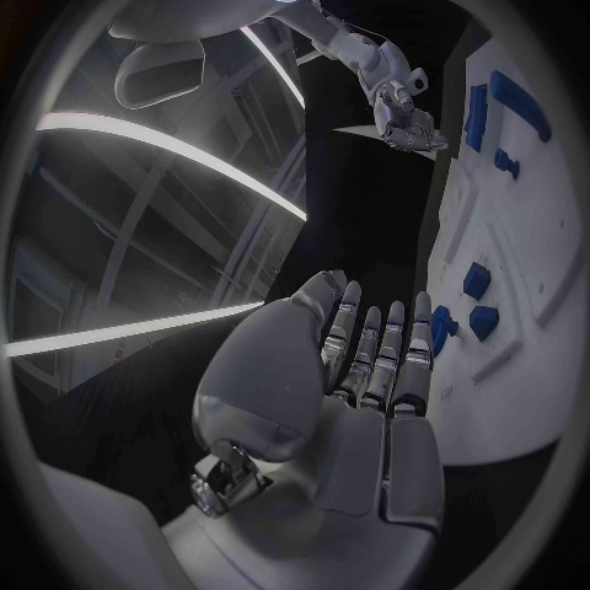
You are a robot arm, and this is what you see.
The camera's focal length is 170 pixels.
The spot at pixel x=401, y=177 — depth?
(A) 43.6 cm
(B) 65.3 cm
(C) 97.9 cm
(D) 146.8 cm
(C) 97.9 cm
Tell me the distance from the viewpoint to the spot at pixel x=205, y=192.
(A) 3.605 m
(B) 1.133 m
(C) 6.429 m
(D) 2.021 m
(D) 2.021 m
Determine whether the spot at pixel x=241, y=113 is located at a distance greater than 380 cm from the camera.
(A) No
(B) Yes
(A) No
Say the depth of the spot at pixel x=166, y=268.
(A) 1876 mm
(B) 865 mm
(A) 1876 mm
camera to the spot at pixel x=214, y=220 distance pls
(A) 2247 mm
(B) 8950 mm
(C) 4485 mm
(A) 2247 mm
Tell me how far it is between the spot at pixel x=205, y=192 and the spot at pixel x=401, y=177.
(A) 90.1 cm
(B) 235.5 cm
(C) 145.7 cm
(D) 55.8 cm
(B) 235.5 cm
